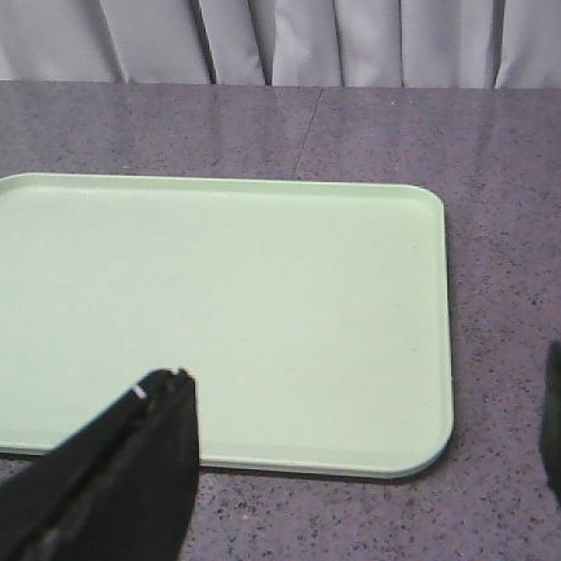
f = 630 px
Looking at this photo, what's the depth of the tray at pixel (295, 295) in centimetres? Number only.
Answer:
42.3
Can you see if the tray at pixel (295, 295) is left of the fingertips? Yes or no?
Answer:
Yes.
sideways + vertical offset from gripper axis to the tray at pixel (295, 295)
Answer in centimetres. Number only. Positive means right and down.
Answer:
(-4.3, 11.5)
